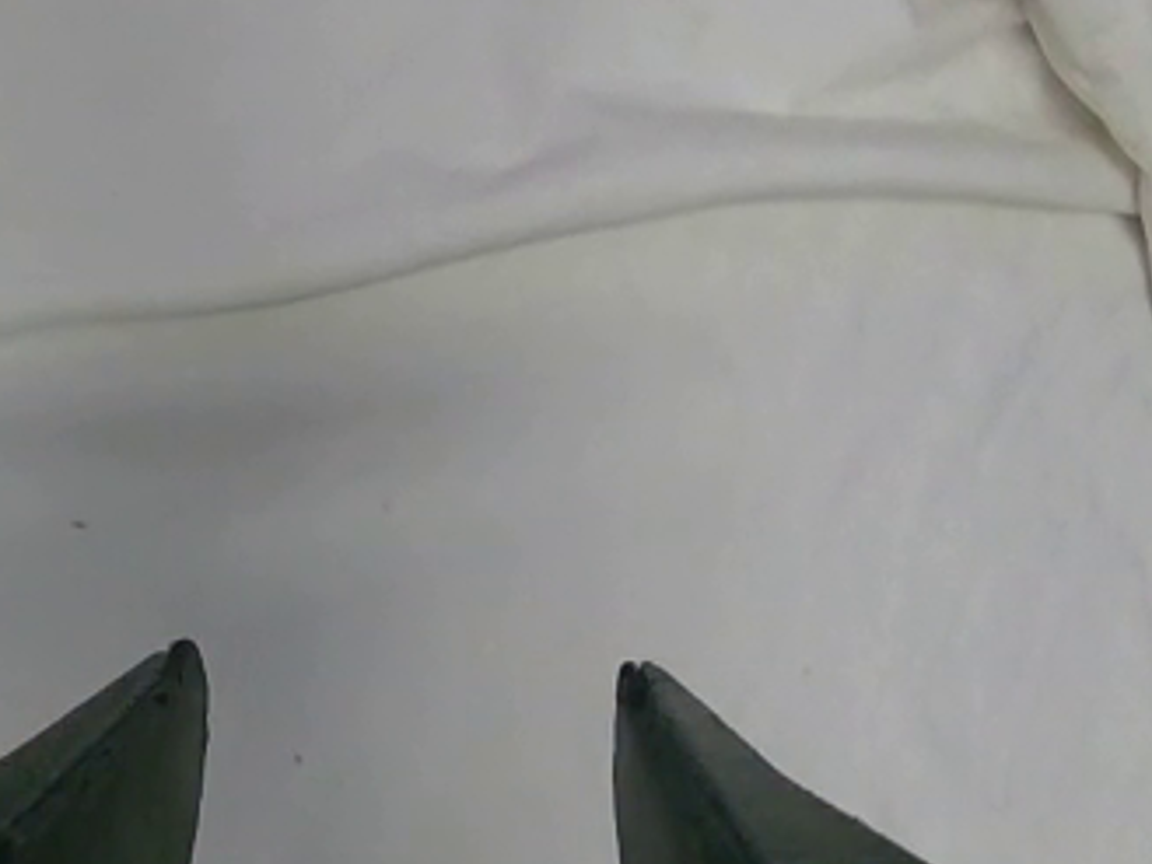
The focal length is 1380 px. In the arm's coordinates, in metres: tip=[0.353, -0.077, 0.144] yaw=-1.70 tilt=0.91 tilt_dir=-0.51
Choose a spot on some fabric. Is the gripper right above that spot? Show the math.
Fabric: at (446, 201)
Where the gripper would land: (142, 580)
Offset right in the picture ≈ 0.062 m
Offset up in the picture ≈ 0.079 m
Picture right, in the arm's axes = (cos(yaw), sin(yaw)) = (cos(-1.70), sin(-1.70)) = (-0.129, -0.992)
Picture up, in the arm's axes = (-sin(yaw), cos(yaw)) = (0.992, -0.129)
Move = offset right · picture right + offset up · picture up = 0.062 · (-0.129, -0.992) + 0.079 · (0.992, -0.129) = (0.070, -0.072) m
Goal = tip + move = (0.353, -0.077) + (0.070, -0.072) = (0.423, -0.149) m
Length of the move = √(0.070² + (-0.072)²) = 0.100 m
Lined up (within 0.02 m)? 0.100 ≥ 0.02, so no
